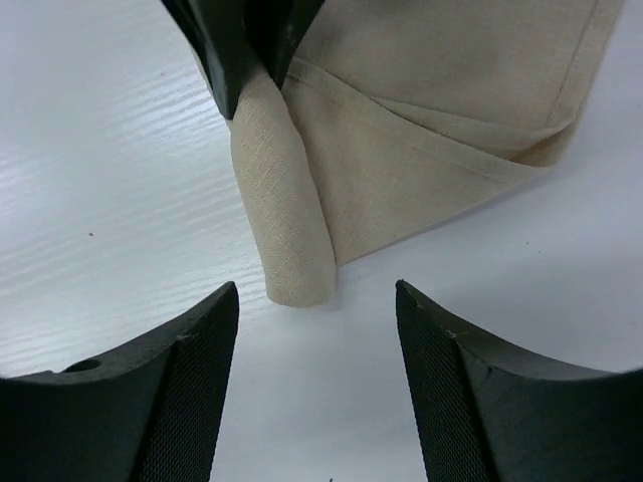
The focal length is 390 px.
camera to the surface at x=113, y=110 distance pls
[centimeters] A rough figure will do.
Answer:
21 cm
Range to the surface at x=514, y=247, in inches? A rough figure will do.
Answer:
8 in
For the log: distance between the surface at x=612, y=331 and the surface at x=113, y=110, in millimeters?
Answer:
290 mm
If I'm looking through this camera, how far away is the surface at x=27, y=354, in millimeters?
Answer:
236 mm
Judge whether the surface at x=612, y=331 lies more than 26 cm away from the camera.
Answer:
no
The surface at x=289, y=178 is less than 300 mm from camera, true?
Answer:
yes
